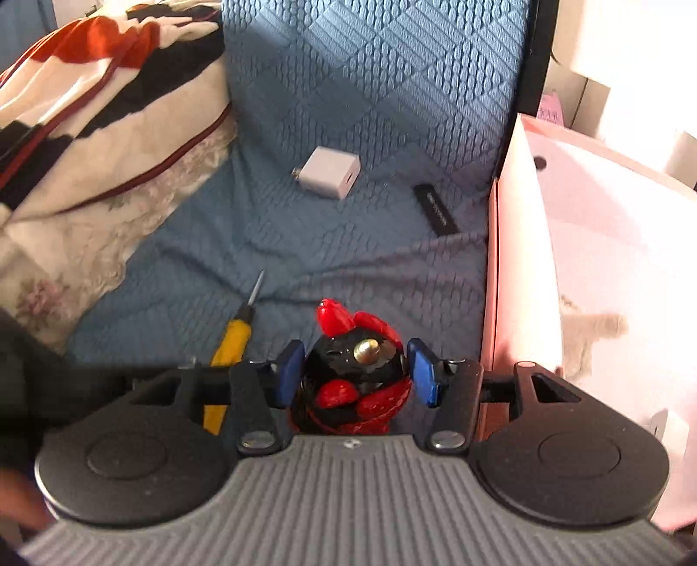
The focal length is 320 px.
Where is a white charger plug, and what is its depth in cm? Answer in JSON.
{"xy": [331, 172], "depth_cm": 33.1}
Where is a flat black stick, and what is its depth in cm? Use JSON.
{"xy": [436, 209], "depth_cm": 33.8}
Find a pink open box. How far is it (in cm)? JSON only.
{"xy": [505, 279], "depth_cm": 22.2}
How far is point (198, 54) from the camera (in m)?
0.304
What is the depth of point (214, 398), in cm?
8.4
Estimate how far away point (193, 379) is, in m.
0.079
